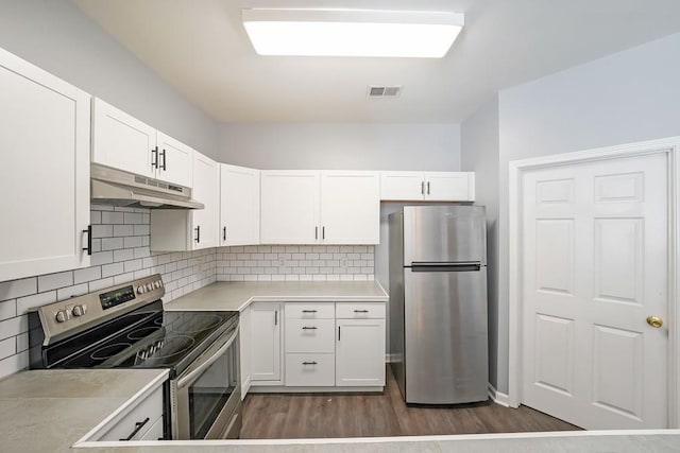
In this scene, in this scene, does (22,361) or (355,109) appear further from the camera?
(355,109)

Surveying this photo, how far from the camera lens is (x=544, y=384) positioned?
95.0 inches

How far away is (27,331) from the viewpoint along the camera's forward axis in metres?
1.29

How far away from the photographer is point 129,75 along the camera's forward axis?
6.39ft

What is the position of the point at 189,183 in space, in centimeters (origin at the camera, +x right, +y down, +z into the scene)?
(-111, -32, 215)

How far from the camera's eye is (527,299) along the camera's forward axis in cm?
249

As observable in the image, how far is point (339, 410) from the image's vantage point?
8.07 feet

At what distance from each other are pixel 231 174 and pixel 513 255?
2625 millimetres

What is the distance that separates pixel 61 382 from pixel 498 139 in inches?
127

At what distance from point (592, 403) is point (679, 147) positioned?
73.2 inches

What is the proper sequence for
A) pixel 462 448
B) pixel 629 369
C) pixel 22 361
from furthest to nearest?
1. pixel 629 369
2. pixel 22 361
3. pixel 462 448

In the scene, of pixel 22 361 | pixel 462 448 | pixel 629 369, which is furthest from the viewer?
pixel 629 369

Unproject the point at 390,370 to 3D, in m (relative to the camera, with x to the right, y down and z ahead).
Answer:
(0.54, 1.55, 3.14)

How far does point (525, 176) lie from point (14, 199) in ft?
10.1

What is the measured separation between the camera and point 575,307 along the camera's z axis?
7.43 feet

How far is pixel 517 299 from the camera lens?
250 centimetres

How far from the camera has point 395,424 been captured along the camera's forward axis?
229 centimetres

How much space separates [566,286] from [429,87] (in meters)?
1.96

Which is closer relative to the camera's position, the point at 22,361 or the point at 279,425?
the point at 22,361

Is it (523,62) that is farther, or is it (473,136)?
(473,136)

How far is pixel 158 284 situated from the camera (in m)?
2.19

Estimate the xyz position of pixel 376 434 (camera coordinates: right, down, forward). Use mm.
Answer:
(273, 1551, 2178)

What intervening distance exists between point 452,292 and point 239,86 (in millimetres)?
2511
